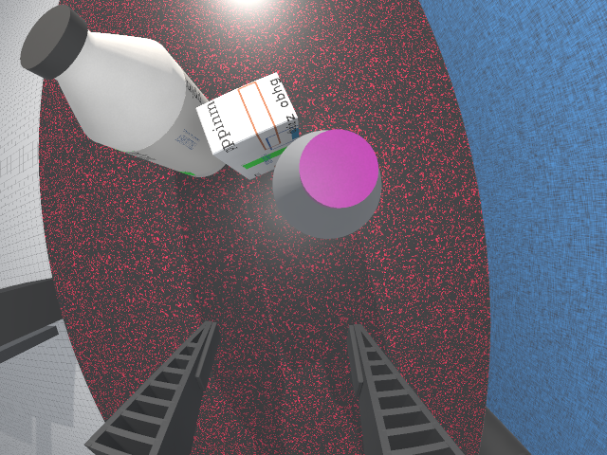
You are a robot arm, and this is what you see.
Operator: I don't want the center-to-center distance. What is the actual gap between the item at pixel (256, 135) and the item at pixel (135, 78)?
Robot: 5 mm
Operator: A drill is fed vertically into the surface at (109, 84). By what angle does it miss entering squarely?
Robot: 65°
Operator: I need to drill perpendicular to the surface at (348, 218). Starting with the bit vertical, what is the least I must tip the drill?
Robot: 63°
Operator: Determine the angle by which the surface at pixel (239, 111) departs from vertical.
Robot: 90°
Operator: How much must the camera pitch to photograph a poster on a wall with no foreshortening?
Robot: 88°
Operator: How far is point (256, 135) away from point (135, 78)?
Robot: 74 mm
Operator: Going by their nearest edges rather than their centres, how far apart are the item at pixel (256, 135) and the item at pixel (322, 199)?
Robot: 11 mm
